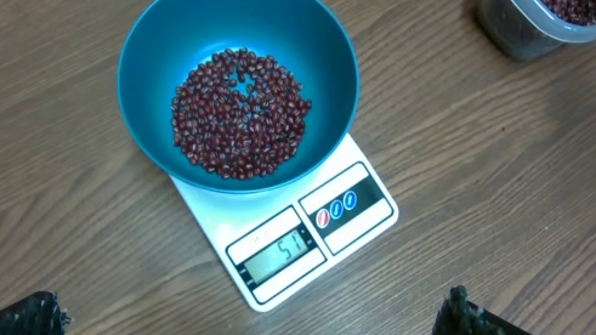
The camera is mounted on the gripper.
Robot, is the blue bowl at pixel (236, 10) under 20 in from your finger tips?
Yes.
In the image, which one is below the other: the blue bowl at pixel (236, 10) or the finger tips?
The finger tips.
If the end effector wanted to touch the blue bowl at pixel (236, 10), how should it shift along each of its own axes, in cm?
left by 1.6 / up by 5.2 / forward by 27.5
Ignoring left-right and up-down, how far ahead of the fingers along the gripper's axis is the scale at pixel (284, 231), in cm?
20.5
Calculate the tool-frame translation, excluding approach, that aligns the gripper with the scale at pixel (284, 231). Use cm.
right by 2.5 / down by 11.4
